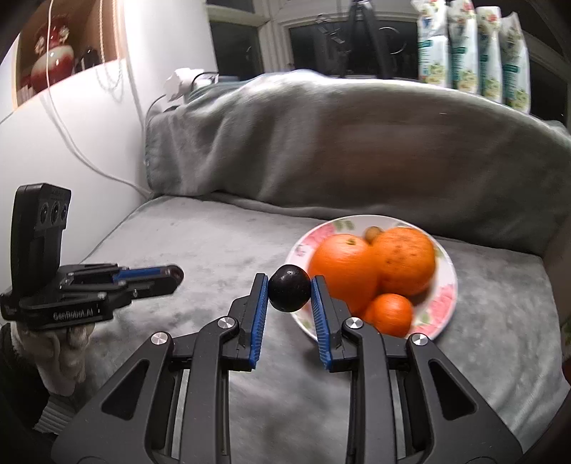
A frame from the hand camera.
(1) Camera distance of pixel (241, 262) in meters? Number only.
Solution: 0.276
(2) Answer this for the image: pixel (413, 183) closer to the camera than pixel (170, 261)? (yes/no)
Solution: Yes.
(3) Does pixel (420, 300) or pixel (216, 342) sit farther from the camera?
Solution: pixel (420, 300)
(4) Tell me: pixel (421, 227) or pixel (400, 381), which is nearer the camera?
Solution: pixel (400, 381)
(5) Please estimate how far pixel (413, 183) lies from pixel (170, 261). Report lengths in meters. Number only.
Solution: 0.355
